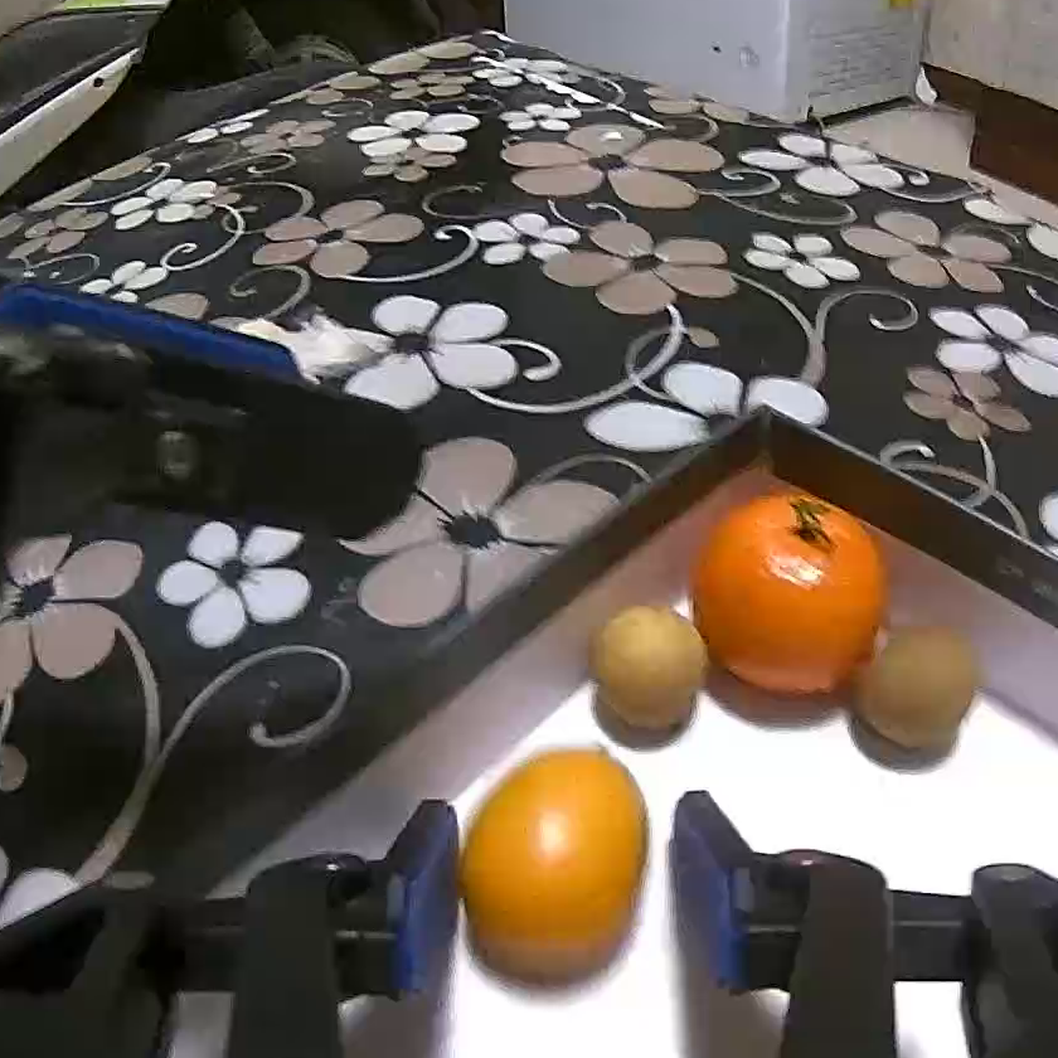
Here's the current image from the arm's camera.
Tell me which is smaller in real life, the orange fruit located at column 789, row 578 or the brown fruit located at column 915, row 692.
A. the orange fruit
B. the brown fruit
B. the brown fruit
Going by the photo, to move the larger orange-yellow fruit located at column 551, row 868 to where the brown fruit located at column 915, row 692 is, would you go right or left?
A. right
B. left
A. right
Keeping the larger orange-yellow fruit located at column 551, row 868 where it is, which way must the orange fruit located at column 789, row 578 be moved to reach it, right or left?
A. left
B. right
A. left
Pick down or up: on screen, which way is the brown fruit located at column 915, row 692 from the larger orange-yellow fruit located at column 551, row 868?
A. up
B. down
A. up
